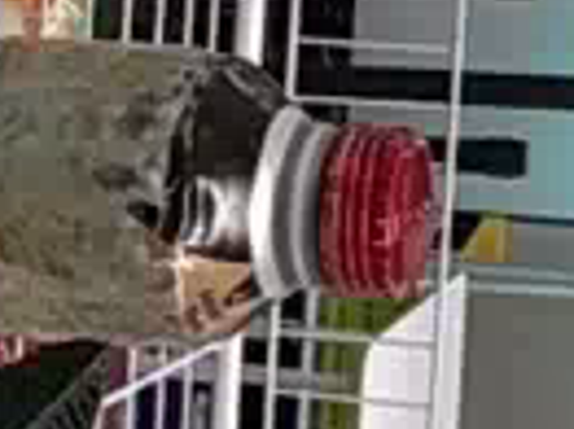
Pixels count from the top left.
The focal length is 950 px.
Estimate the camera's range to the spot at pixel (554, 155). In metres, please. Return JSON.
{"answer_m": 2.08}
distance the spot at pixel (571, 207) and the spot at pixel (554, 155)
In metres, please. Return JSON.
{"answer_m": 0.13}
Tell me the distance from the viewpoint to the spot at pixel (571, 207). In metres, please. Return JSON.
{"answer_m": 2.07}
Find the distance between the spot at pixel (567, 63) and the camera. In metres, please. Return JSON.
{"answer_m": 2.07}
If I'm looking through this camera, how far away is the spot at pixel (536, 216) (metres)? Return JSON.
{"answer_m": 2.05}
The spot at pixel (532, 251) is how far from the spot at pixel (497, 339) (metres)? Return JSON.
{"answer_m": 0.21}
how far the spot at pixel (471, 229) from the spot at pixel (567, 63)
In metres, please. Return JSON.
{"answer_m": 0.44}
